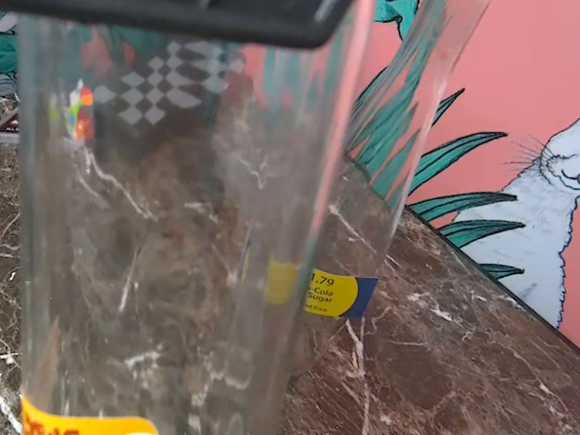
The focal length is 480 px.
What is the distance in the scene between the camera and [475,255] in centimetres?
66.3

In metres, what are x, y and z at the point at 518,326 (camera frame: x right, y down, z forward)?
(0.212, 0.101, 0.577)

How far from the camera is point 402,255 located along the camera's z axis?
1.954 feet

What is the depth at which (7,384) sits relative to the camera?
345 mm

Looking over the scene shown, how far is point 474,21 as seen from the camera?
0.891ft

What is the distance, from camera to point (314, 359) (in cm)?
46.2

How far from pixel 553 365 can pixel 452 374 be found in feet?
0.35

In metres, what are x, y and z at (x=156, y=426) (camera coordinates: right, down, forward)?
(-0.024, 0.036, 0.085)

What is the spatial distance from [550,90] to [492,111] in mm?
53

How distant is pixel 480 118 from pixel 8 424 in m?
0.55

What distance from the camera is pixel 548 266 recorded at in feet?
2.01

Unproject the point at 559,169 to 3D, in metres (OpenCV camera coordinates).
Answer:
(0.246, -0.045, 0.577)

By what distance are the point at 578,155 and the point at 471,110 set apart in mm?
102

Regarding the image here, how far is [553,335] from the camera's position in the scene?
0.58 meters

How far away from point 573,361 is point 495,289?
0.09m

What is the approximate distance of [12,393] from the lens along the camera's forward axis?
1.123ft

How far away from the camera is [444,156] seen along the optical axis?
649 millimetres
